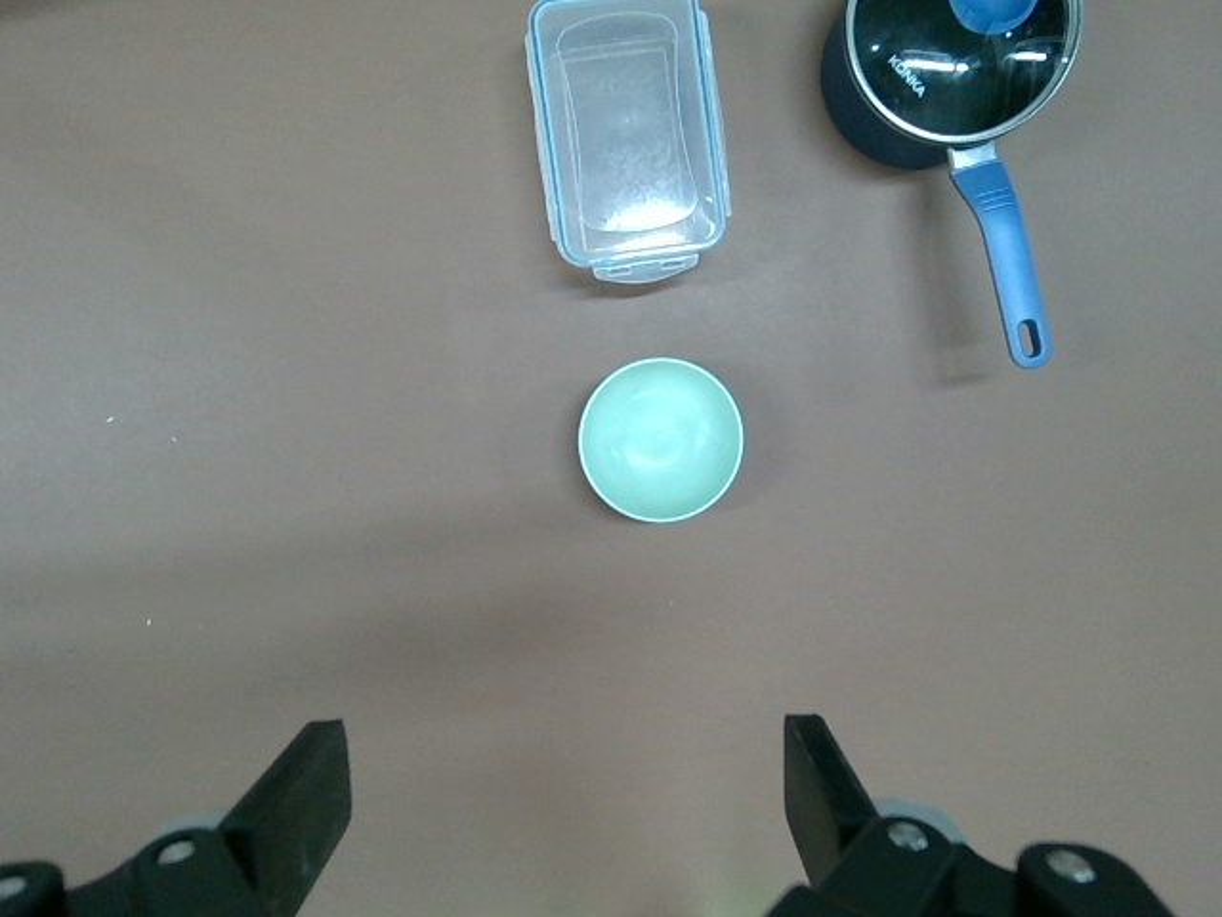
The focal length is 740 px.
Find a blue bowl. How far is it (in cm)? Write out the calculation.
Pixel: (659, 434)
Endpoints: (602, 498), (718, 381)
Span in the image = √((718 − 602)² + (498 − 381)²) = 165 px
True span ≈ 14.0 cm
Depth = focal length × true span ÷ span in the image = 740 × 14.0 ÷ 165 = 62.8 cm
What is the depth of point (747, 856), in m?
0.70
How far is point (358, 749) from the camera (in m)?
0.68
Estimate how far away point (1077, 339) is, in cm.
64.5
